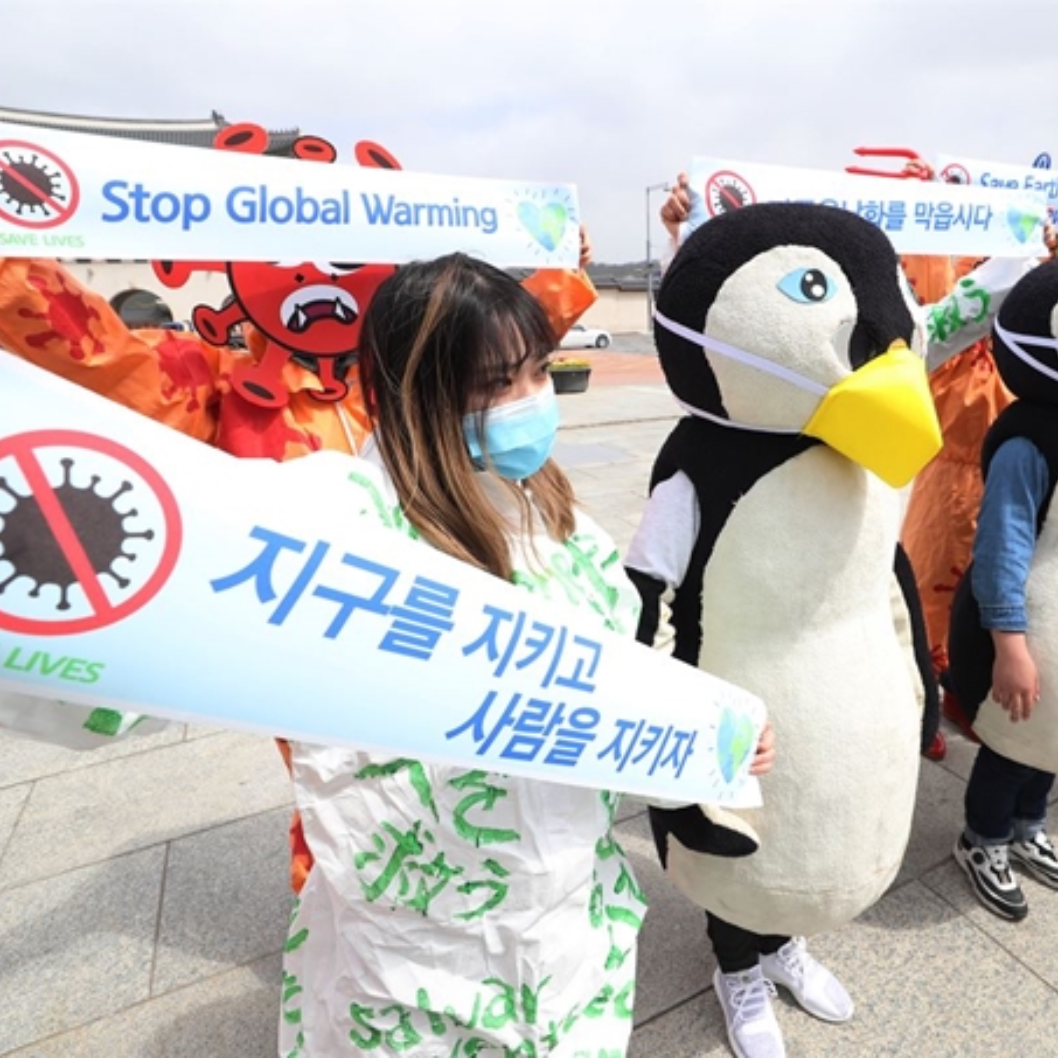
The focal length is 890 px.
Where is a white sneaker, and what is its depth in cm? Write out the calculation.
Position in the image: (809, 982)
Endpoints: (774, 954), (848, 1017)
Apparent span = sqrt((848 - 774)^2 + (1017 - 954)^2) = 97 px
Actual span: about 18.4 cm
Distance from the camera = focal length * actual span / apparent span = 890 * 18.4 / 97 = 168.8 cm
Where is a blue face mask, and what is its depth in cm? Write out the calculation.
Position in the image: (514, 435)
Endpoints: (472, 458), (557, 409)
Apparent span = sqrt((557 - 472)^2 + (458 - 409)^2) = 98 px
Actual span: about 12.4 cm
Distance from the camera = focal length * actual span / apparent span = 890 * 12.4 / 98 = 112.6 cm
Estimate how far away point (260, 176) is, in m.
1.510
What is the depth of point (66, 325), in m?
1.414
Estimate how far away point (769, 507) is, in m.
1.333
